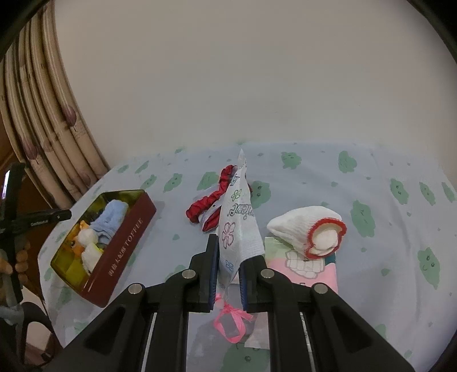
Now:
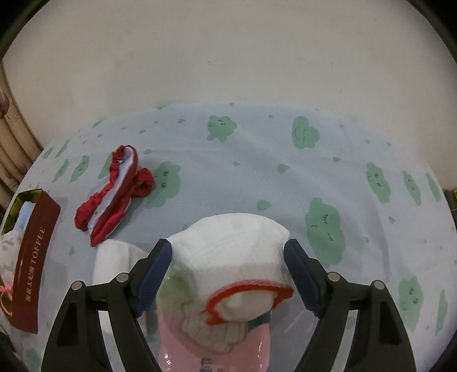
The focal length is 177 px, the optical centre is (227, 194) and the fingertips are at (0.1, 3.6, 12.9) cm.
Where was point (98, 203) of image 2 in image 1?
[213, 200]
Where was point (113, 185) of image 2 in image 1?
[225, 191]
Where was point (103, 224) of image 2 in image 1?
[218, 214]
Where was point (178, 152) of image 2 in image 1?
[262, 176]
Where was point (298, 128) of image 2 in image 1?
[341, 159]
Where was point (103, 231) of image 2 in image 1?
[217, 220]
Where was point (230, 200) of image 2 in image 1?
[304, 202]
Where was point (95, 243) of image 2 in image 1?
[208, 228]
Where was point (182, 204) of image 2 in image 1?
[274, 205]
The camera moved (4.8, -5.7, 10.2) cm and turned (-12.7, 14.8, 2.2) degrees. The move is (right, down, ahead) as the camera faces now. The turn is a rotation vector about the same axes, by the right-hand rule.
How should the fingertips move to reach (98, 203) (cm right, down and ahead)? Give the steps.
In image 1: (213, 200)
Lens distortion: too large to triangulate
Estimated depth ≈ 15.7 cm
Right of the camera ≈ -14.4 cm
Down from the camera ≈ 0.9 cm
Offset = (right, down, depth) - fingertips = (-14.4, 0.9, 15.7) - (0.1, 3.6, 12.9) = (-14.5, -2.7, 2.8) cm
Is that point where the fingertips would close? no
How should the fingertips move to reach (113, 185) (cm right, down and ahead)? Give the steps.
In image 1: (225, 191)
Lens distortion: too large to triangulate
Estimated depth ≈ 16.7 cm
Right of the camera ≈ -12.7 cm
Down from the camera ≈ -1.0 cm
Offset = (right, down, depth) - fingertips = (-12.7, -1.0, 16.7) - (0.1, 3.6, 12.9) = (-12.8, -4.6, 3.8) cm
Is that point where the fingertips would close? no
